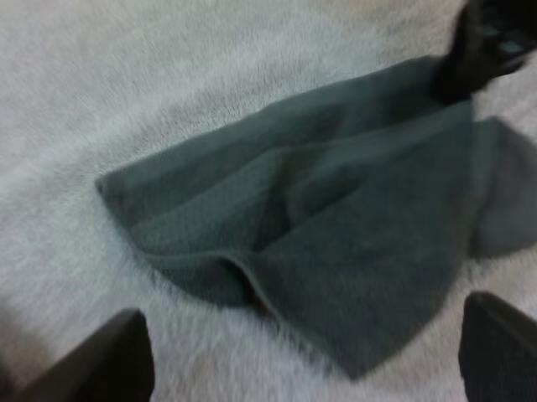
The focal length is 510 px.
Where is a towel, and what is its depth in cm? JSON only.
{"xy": [334, 209], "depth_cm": 33.1}
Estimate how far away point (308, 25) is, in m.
0.400
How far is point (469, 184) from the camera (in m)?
0.364
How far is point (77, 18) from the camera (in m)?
0.369
